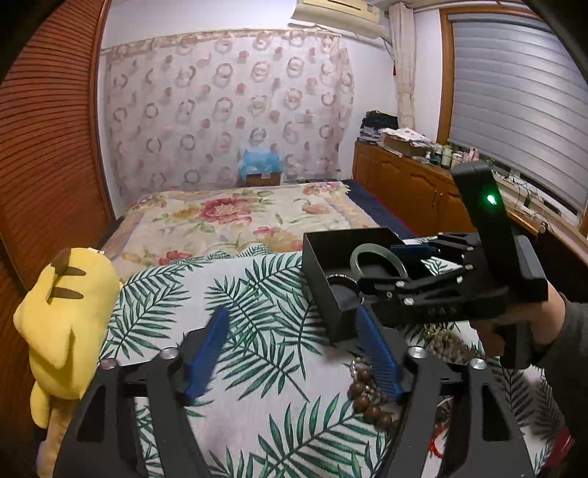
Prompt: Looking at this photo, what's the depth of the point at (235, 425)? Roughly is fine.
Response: In camera coordinates, the point at (235, 425) has a depth of 14 centimetres.

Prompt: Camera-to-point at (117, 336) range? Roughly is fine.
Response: The distance from the camera to the point at (117, 336) is 19 centimetres.

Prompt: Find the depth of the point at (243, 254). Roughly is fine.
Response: From the lens, the point at (243, 254) is about 73 centimetres away.

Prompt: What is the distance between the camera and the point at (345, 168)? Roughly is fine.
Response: The camera sees the point at (345, 168) at a depth of 223 centimetres.

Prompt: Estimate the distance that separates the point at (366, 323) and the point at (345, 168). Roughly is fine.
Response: distance from the point at (366, 323) to the point at (345, 168) is roughly 237 centimetres

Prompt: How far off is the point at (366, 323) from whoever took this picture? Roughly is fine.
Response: From where the picture was taken, the point at (366, 323) is about 10 centimetres away.

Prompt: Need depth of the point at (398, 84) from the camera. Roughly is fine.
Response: The estimated depth of the point at (398, 84) from the camera is 159 centimetres.

